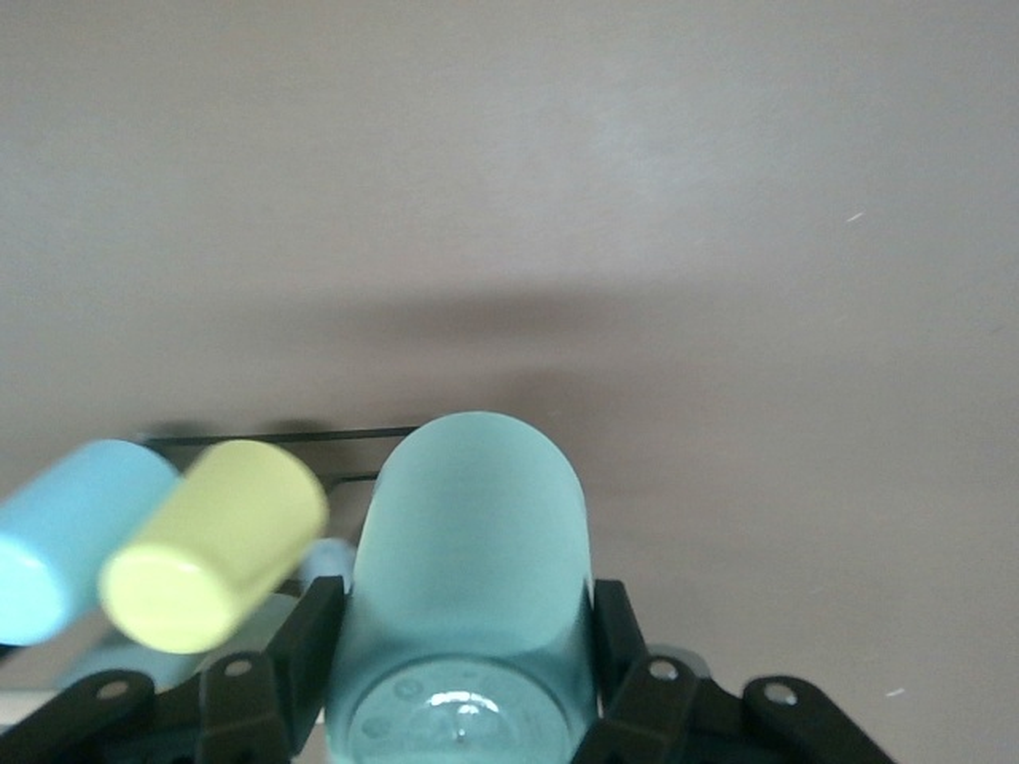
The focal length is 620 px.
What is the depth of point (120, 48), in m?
0.35
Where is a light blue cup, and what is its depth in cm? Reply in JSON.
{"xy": [465, 648], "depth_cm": 11.8}
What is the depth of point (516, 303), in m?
0.38
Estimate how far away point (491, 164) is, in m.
0.36
